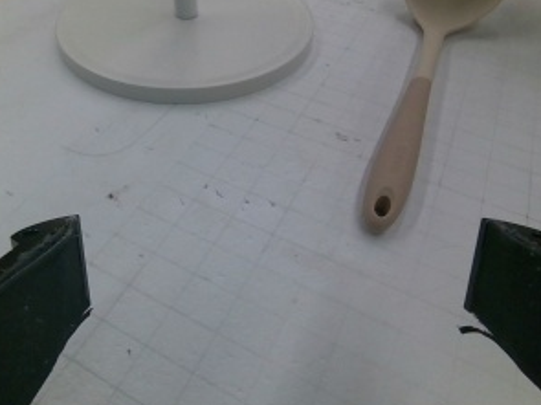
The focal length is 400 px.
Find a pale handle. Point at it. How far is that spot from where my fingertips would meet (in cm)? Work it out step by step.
Where the fingertips would meet: at (270, 237), depth: about 11.4 cm
Pale handle: at (395, 162), depth: about 22.2 cm
Ahead = object depth - fingertip depth = 22.2 - 11.4 = 10.8 cm
Right of the fingertips: about 7.9 cm
Down from the fingertips: about -3.5 cm
Distance = sqrt(ahead^2 + right^2 + down^2) = sqrt(10.8^2 + 7.9^2 + (-3.5)^2) = 13.8 cm
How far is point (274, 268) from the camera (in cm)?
19.4
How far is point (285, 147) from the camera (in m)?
0.250
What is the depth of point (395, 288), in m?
0.189
